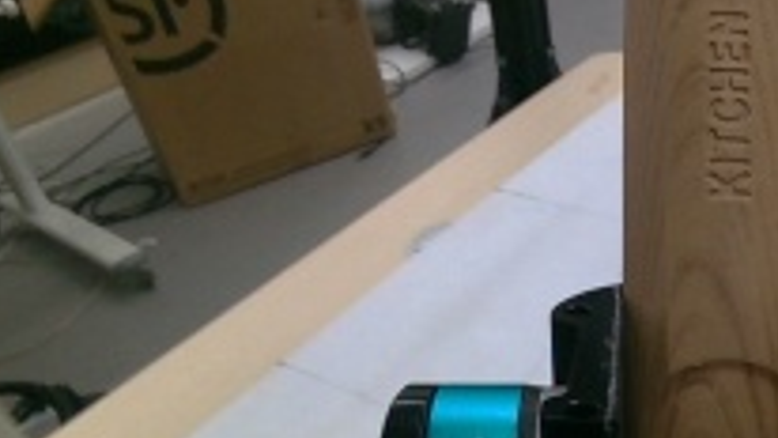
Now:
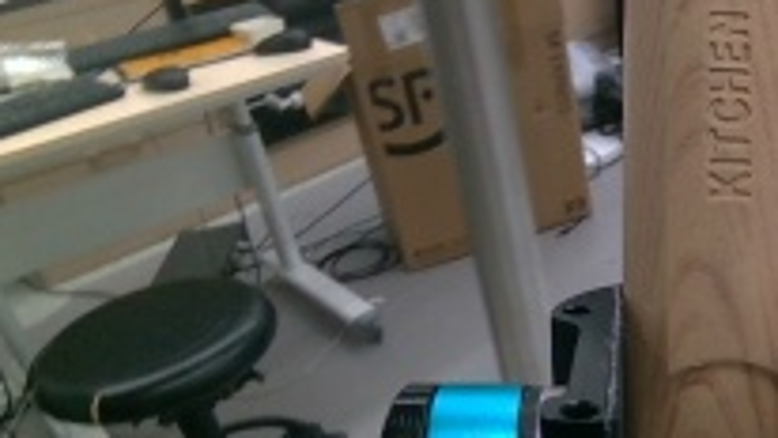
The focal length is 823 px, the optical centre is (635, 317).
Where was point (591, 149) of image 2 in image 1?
[391, 63]
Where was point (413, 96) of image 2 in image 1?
[162, 1]
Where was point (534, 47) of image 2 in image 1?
out of view
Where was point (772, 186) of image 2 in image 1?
moved
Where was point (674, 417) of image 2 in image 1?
moved
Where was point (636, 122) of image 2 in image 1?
moved
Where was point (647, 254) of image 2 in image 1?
moved
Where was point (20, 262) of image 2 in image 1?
out of view
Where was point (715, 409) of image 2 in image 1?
moved
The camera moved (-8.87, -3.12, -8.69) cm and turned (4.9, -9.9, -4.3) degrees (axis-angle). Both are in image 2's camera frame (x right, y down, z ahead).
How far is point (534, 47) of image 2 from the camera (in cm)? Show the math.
Same point in image 1: out of view, so can't triangulate
Depth by eye ≈ 196.6 cm
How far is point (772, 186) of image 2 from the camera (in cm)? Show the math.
Same point in image 1: it moved, so can't triangulate
Depth by eye ≈ 10.5 cm
